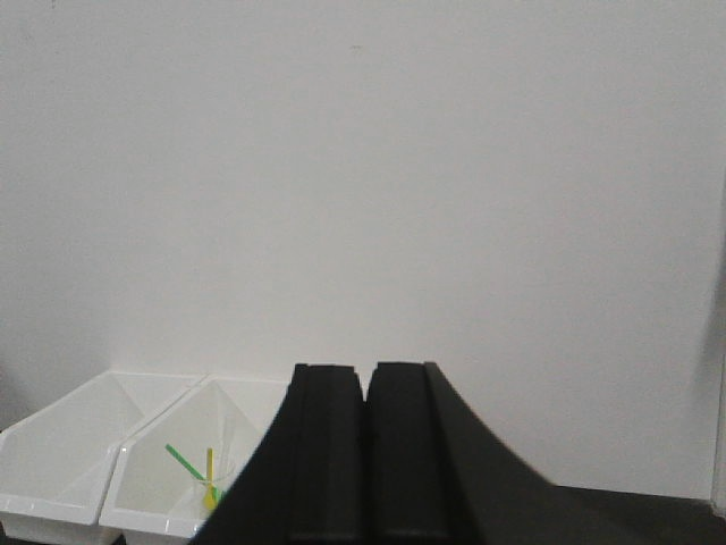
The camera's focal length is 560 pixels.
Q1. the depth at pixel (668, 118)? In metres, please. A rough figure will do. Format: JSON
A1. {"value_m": 0.60}

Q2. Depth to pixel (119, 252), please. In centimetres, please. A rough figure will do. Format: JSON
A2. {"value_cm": 78}

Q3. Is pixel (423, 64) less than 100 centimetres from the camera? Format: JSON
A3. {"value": true}

